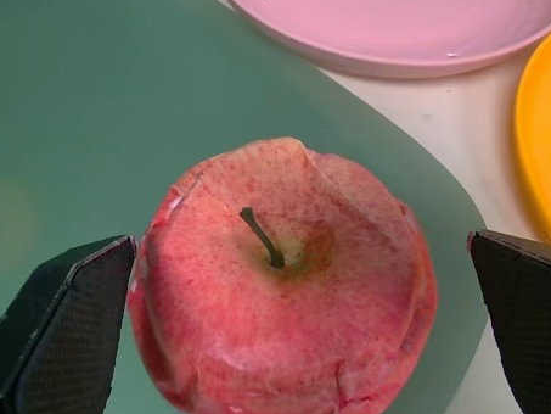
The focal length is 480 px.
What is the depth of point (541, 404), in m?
0.076
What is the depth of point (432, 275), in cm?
9.8
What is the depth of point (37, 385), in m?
0.060
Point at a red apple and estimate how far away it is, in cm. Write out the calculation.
Location: (292, 352)
Edges: (143, 242), (422, 348)
Span in the image = sqrt((422 - 143)**2 + (348 - 242)**2) = 298 px
Actual span ~ 6.1 cm
Distance = focal length * actual span / span in the image = 480 * 6.1 / 298 = 9.8 cm
